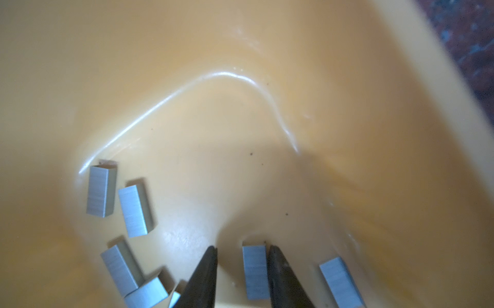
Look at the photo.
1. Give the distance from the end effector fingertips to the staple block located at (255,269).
12mm.
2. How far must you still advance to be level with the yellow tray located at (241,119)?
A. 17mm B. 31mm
B
